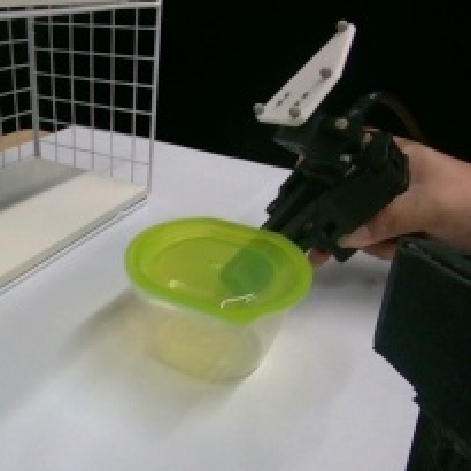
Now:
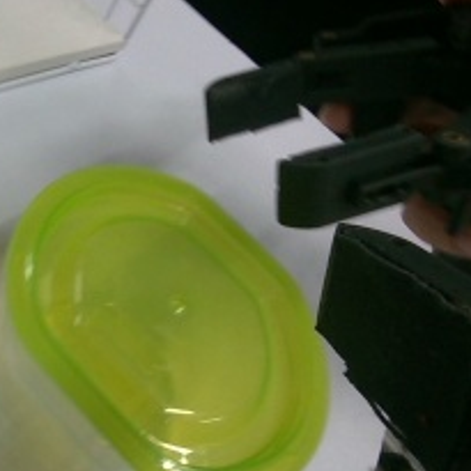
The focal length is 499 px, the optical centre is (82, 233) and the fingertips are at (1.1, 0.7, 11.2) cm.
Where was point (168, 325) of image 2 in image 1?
[212, 272]
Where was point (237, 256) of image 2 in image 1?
[240, 238]
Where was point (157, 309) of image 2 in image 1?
[203, 268]
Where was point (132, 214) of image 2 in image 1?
[180, 240]
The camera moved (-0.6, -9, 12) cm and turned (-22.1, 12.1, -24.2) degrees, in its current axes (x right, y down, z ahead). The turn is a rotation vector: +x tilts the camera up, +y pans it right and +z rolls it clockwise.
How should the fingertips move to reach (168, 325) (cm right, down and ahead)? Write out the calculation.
Same point in image 1: (212, 272)
Lens distortion: small
Without the rotation = (212, 272) rotated by (22.1, -12.1, 24.2) degrees = (121, 110)
Parallax in y = 110 - 325 = -215 px
Pixels from centre = 110 - 233 = -123 px
Depth = (focal length · move down - pixels from centre · move ahead) / parallax = (499 · (-9) - (-123) · 12) / (-215) = (-4491 - (-1476)) / (-215) = -3015 / (-215) = 14.0 cm
Right of the camera = (x - centre x) · depth / focal length = (168 - 82) · 14.0 / 499 = 2.4 cm
Down from the camera = (y - centre y) · depth / focal length = (325 - 233) · 14.0 / 499 = 2.6 cm
Offset = (right, down, depth) - fingertips = (2.4, 2.6, 14.0) - (1.1, 0.7, 11.2) = (1.3, 1.9, 2.8) cm
Between the fingers? no
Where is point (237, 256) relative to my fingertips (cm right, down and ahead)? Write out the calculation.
Same point in image 1: (240, 238)
Lens distortion: small
Without the rotation = (240, 238) rotated by (22.1, -12.1, 24.2) degrees = (161, 91)
Parallax in y = 91 - 256 = -165 px
Pixels from centre = 91 - 233 = -142 px
Depth = (focal length · move down - pixels from centre · move ahead) / parallax = (499 · (-9) - (-142) · 12) / (-165) = (-4491 - (-1704)) / (-165) = -2787 / (-165) = 16.9 cm
Right of the camera = (x - centre x) · depth / focal length = (237 - 82) · 16.9 / 499 = 5.2 cm
Down from the camera = (y - centre y) · depth / focal length = (256 - 233) · 16.9 / 499 = 0.8 cm
Offset = (right, down, depth) - fingertips = (5.2, 0.8, 16.9) - (1.1, 0.7, 11.2) = (4.1, 0.1, 5.7) cm
Between the fingers? no
